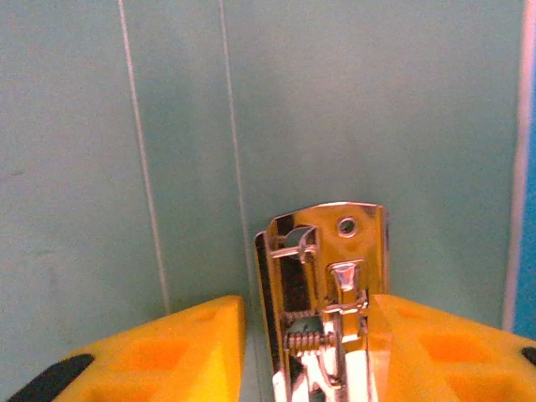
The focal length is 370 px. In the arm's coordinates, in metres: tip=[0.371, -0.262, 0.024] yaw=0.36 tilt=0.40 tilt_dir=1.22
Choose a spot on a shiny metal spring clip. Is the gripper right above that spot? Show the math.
Shiny metal spring clip: at (324, 261)
Where the gripper would land: (301, 304)
Offset right in the picture ≈ 0.006 m
Offset up in the picture ≈ 0.011 m
Picture right, in the arm's axes = (cos(yaw), sin(yaw)) = (cos(0.36), sin(0.36)) = (0.936, 0.352)
Picture up, in the arm's axes = (-sin(yaw), cos(yaw)) = (-0.352, 0.936)
Move = offset right × picture right + offset up × picture up = 0.006 × (0.936, 0.352) + 0.011 × (-0.352, 0.936) = (0.002, 0.012) m
New position = tip + move = (0.371, -0.262) + (0.002, 0.012) = (0.373, -0.250) m
Length of the move = √(0.002² + 0.012²) = 0.012 m
Lined up (within 0.02 m)? 0.012 < 0.02, so yes
